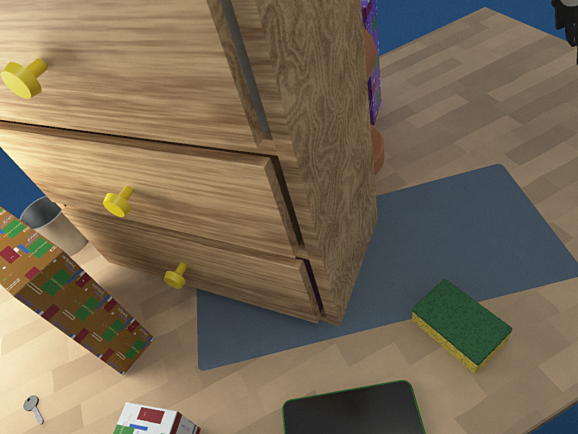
Query: Estimate depth: the surface at (212, 290). Report lengths in centimeters. Use a full sentence.
Result: The distance between the lens and the surface at (212, 290) is 57.4 centimetres.
Query: What's the range from the camera to the key at (570, 32) (centimeters)? Use a full sentence.
Result: The key at (570, 32) sits 45.9 centimetres from the camera.
Query: Tell me the distance between the sponge at (461, 325) and the key at (570, 32). Report lengths in centimeters. Use a full sentence.
Result: The vector from the sponge at (461, 325) to the key at (570, 32) has a length of 33.8 centimetres.
Query: Along the viewing direction, how far away is the box at (67, 295) (centimeters)? Use a full sentence.
Result: The camera sees the box at (67, 295) at a depth of 44.1 centimetres.
Query: The surface at (161, 241) vs the surface at (416, 5), which is nearer the lens? Use a full sentence.
Result: In the depth comparison of the surface at (161, 241) and the surface at (416, 5), the closer one is the surface at (161, 241).
